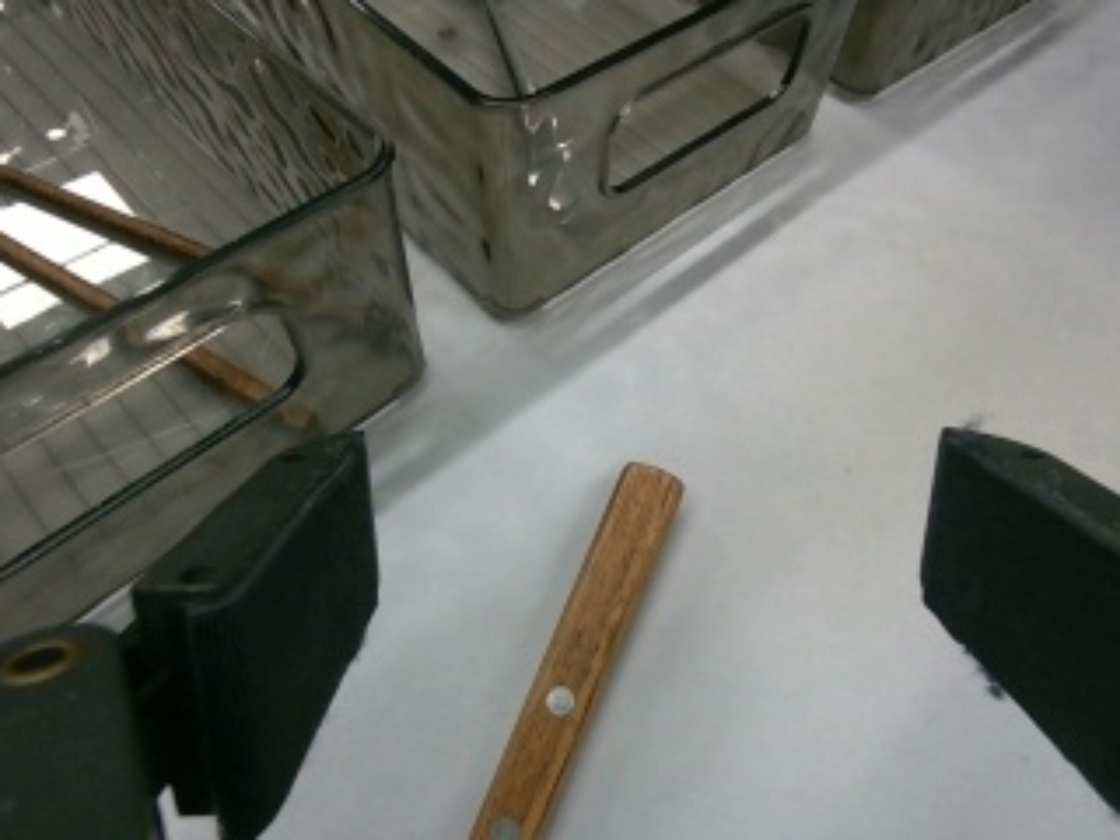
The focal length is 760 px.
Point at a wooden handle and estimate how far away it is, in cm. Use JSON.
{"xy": [582, 638], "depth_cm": 17.2}
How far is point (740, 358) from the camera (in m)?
0.227
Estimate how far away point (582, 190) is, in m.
0.203
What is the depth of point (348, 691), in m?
0.172
